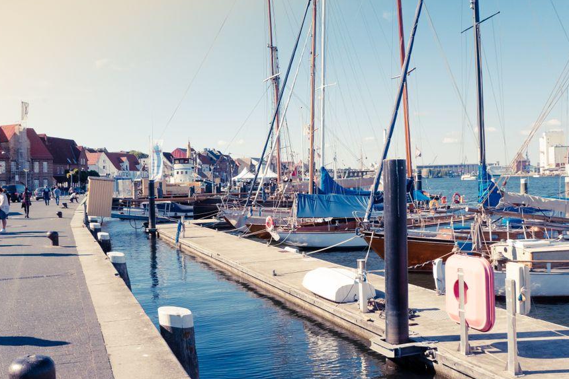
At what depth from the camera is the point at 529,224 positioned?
1710cm

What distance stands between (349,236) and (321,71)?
10295mm

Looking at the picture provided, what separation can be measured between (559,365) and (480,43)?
652 inches

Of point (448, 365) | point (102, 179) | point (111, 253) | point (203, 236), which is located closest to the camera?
point (448, 365)

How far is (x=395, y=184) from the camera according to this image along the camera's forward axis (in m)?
8.72

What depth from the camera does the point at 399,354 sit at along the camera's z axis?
895cm

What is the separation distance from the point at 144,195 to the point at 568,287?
42.9 metres

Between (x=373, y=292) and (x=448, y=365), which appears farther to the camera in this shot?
(x=373, y=292)

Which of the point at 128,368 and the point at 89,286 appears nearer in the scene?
the point at 128,368

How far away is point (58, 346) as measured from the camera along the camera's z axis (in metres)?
7.08

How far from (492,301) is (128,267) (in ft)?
58.1

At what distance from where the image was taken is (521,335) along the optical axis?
9.36 meters

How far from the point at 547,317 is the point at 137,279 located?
13859 mm

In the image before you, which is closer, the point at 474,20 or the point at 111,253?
the point at 111,253

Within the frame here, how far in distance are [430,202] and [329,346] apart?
1919cm

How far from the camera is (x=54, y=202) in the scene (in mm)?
58869

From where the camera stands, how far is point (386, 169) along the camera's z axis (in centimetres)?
878

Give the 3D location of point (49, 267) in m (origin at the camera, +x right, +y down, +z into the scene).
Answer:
(-6.32, 2.09, 13.55)

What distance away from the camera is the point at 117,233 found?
120 ft

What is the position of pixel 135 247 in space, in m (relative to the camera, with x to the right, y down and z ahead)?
(-8.36, 3.28, 28.39)

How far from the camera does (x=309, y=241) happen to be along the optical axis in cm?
2726

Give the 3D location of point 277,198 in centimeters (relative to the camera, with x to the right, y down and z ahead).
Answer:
(-56, 71, 4042)

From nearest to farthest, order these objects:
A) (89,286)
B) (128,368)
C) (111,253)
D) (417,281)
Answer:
1. (128,368)
2. (89,286)
3. (111,253)
4. (417,281)
